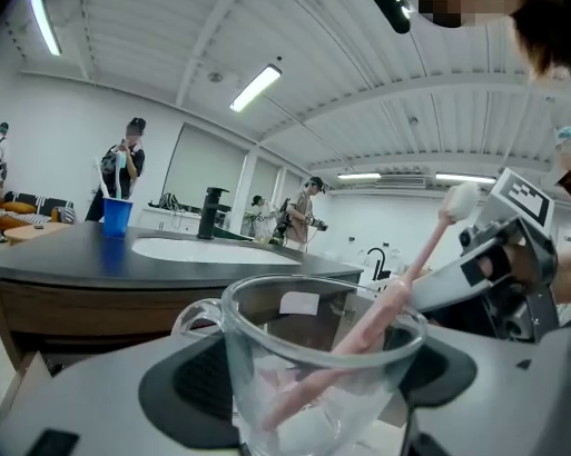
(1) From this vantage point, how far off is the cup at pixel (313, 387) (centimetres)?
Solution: It's roughly 4.8 cm from the lens.
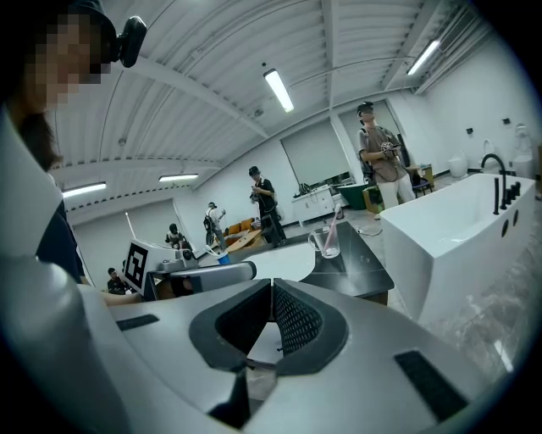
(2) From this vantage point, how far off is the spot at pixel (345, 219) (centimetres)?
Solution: It's roughly 261.6 cm from the lens.
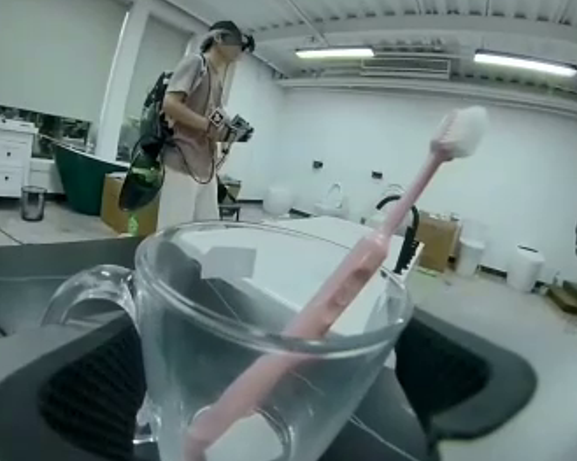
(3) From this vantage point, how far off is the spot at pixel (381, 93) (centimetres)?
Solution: It's roughly 388.7 cm from the lens.
